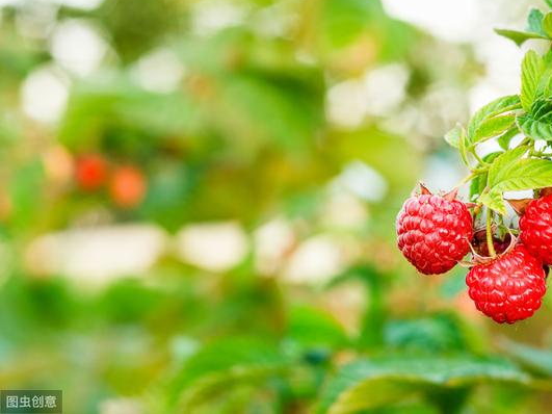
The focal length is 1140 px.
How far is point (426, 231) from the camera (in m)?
0.284
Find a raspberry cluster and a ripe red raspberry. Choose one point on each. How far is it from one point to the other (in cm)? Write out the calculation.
Raspberry cluster: pixel (510, 256), depth ≈ 29.2 cm
Ripe red raspberry: pixel (434, 232), depth ≈ 28.3 cm
Difference across the image ≈ 2.1 cm
Depth difference = 29.2 - 28.3 = 0.9 cm
Distance = √(difference across the image² + depth difference²) = √(2.1² + 0.9²) = 2.3 cm
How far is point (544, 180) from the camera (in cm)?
27.9
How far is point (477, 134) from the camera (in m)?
0.292
